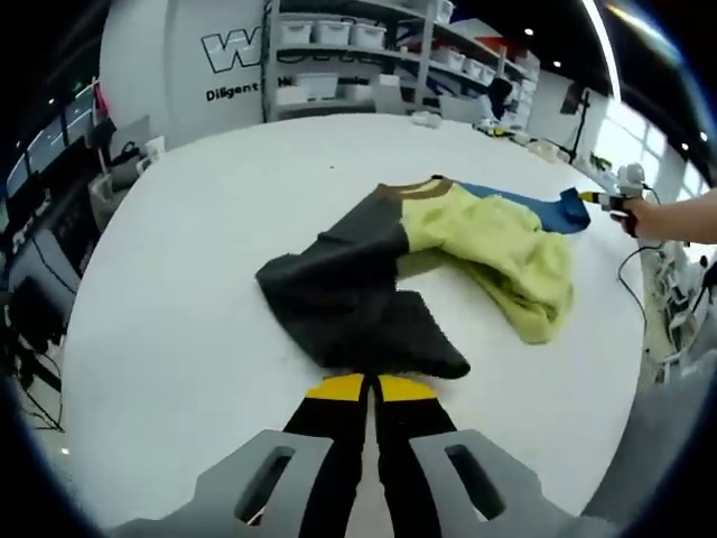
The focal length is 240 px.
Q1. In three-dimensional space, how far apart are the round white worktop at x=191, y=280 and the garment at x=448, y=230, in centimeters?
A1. Looks like 26.9 centimeters.

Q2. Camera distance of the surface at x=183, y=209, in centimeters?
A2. It's 29.3 centimeters away.

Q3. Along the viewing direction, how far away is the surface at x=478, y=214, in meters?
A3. About 0.230 meters from the camera.

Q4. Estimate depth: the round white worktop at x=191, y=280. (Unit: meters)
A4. It's about 0.198 meters away.

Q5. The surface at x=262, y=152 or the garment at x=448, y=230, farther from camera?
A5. Probably the surface at x=262, y=152.

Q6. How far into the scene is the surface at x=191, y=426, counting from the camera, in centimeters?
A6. 10.6 centimeters from the camera.

